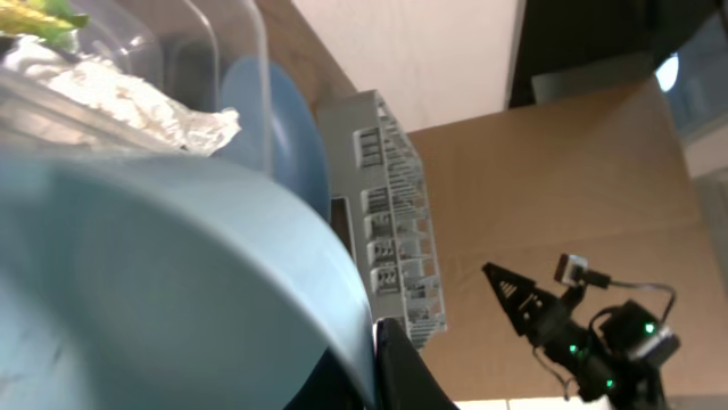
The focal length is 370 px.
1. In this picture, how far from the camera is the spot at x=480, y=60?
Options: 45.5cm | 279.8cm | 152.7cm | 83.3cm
83.3cm
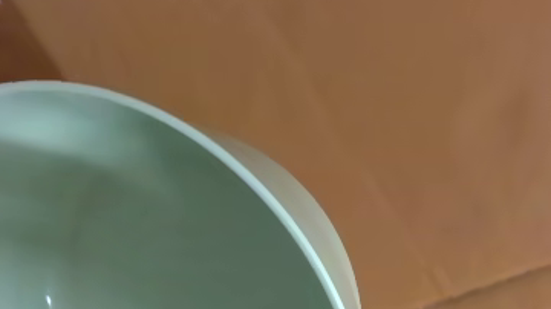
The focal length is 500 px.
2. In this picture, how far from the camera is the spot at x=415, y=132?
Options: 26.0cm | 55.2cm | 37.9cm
26.0cm
